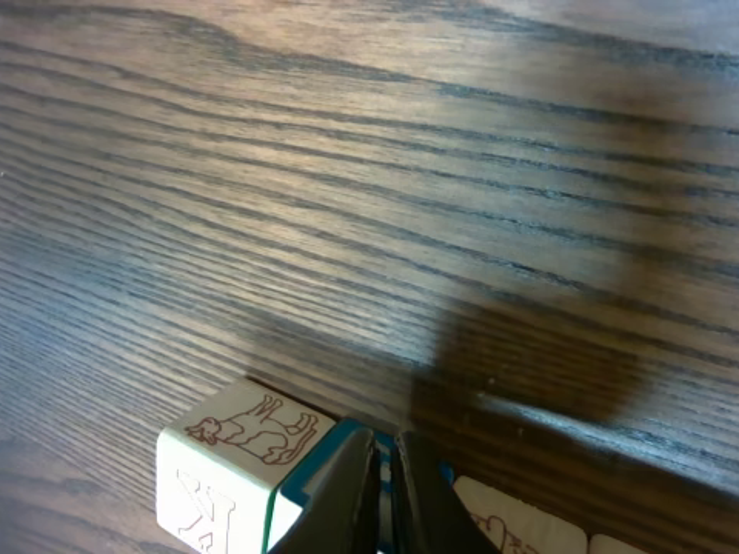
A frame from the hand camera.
> Estimate the camera's range to point 681,208. Tell me briefly.
About 8.0 centimetres from the camera.
> Depth of point 105,53 from the viewer? Tell me briefly.
12.8 centimetres, roughly.
> the cream block near 236,451 vs point 667,234, which is further away
Tell me briefly.
It's the cream block near 236,451.
> Relative to the camera, is point 159,285 farther off than point 652,416?
yes
> Please tell me the depth of point 254,40 as seen from the camera. Tell me briefly.
Depth: 10.8 centimetres.
> How far away from the viewer does point 353,131 sit? Tell me briefly.
Point 353,131 sits about 10.3 centimetres away.
> Please give distance of the cream block near 236,451 from point 353,131. Tell me briefly.
roughly 7.2 centimetres
